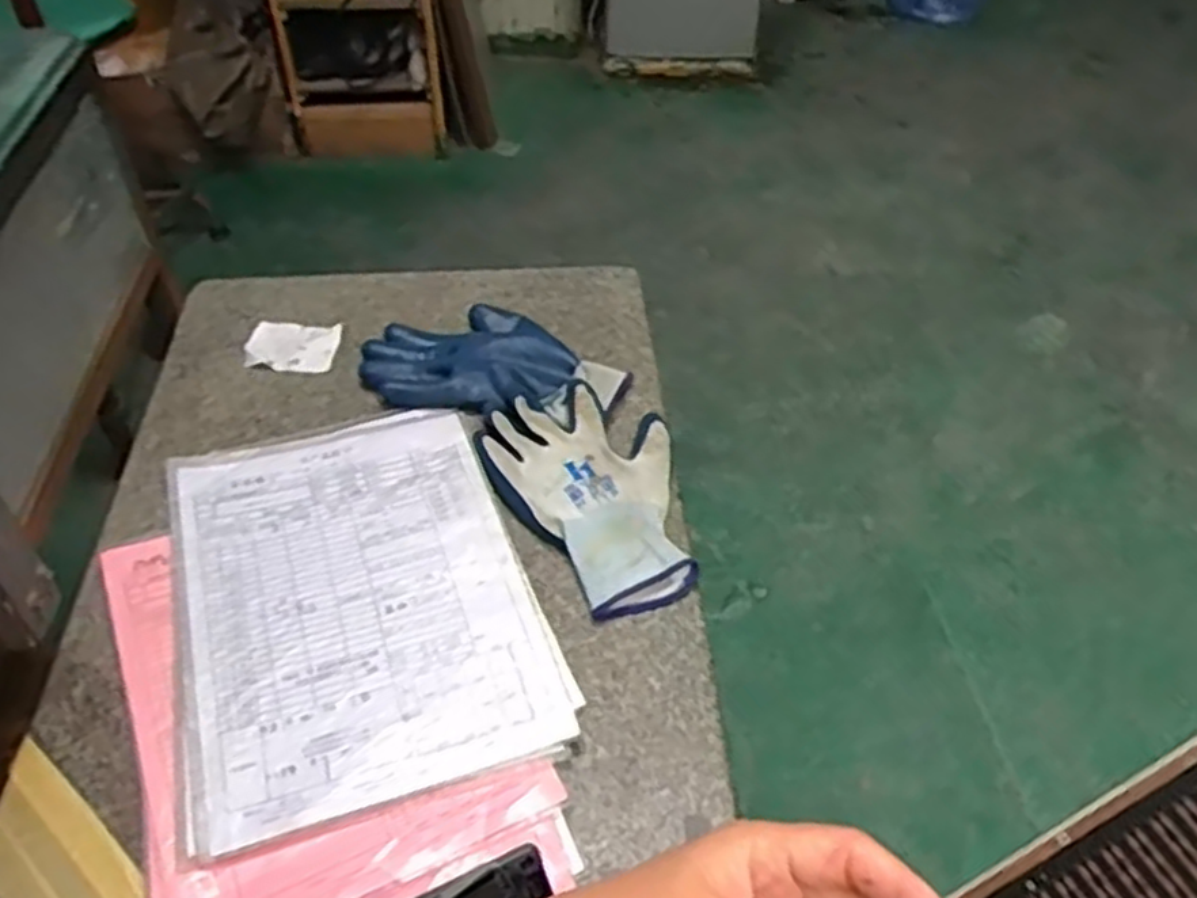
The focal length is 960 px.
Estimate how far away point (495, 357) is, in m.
0.79
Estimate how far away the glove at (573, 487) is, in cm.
70.2
